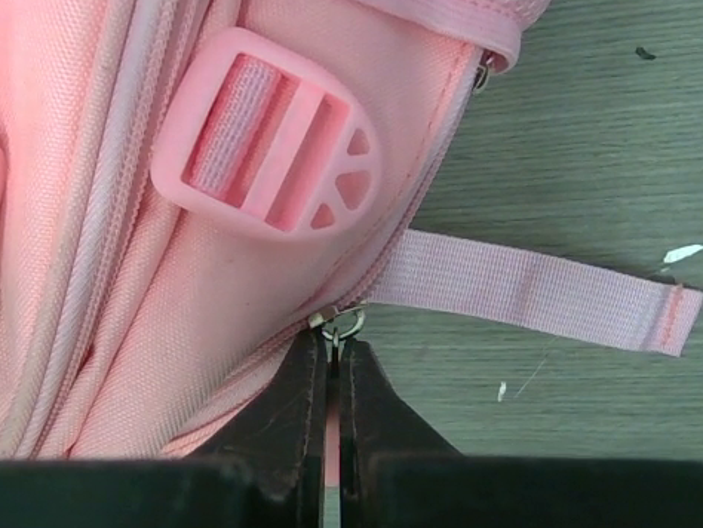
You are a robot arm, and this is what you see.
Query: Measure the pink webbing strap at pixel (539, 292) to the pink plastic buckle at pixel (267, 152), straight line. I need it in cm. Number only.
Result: 15.2
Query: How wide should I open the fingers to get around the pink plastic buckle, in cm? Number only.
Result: 4.1
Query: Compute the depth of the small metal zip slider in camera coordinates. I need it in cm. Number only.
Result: 14.0
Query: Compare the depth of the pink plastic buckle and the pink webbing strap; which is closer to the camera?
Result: pink plastic buckle
